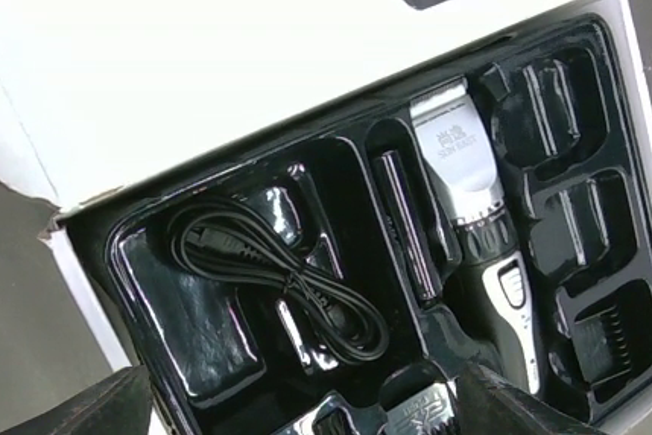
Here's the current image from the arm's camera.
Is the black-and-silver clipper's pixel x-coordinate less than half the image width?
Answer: no
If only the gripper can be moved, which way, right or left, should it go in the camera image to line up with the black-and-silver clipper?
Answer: right
